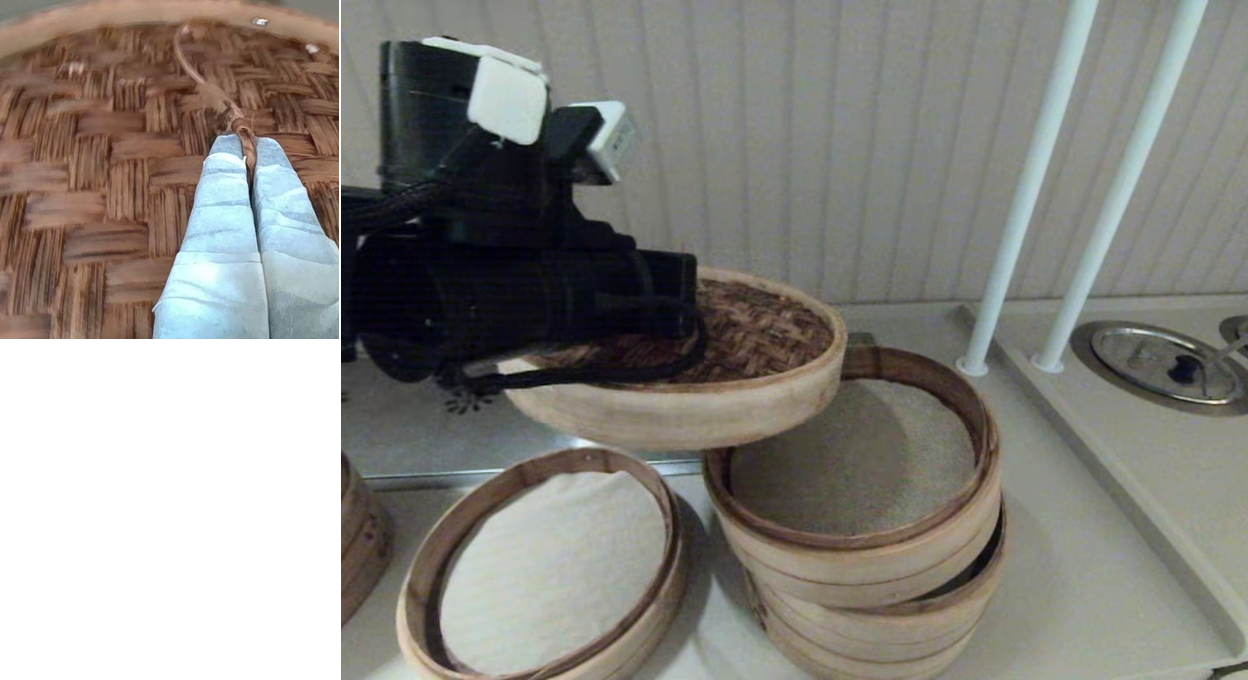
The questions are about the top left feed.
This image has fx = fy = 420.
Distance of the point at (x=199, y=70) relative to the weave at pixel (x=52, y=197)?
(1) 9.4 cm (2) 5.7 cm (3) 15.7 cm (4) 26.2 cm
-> 1
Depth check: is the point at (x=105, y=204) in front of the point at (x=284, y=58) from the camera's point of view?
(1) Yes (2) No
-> 1
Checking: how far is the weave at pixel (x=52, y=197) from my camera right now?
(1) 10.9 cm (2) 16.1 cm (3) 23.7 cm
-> 2
